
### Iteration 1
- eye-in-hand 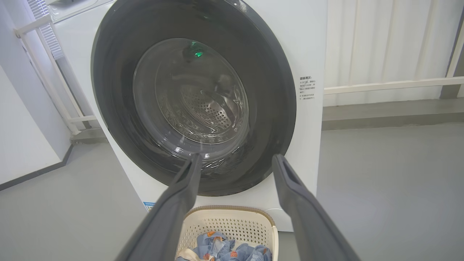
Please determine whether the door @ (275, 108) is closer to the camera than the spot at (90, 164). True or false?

true

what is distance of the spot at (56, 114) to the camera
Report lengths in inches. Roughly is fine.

57 in

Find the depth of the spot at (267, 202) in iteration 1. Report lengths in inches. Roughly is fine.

20 in


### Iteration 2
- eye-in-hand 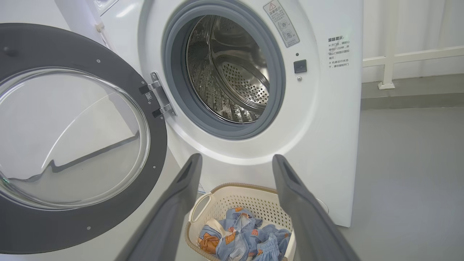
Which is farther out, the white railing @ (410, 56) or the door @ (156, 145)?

the white railing

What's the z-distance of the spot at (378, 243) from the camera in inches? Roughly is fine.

17 in

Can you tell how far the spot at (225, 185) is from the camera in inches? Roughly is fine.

23 in

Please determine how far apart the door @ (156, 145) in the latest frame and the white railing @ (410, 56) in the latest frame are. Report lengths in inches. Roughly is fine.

49 in

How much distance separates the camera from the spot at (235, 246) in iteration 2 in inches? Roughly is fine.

18 in

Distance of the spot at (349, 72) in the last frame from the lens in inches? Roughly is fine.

11 in

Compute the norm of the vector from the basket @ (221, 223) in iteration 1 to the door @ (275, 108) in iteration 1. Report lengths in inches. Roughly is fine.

16 in

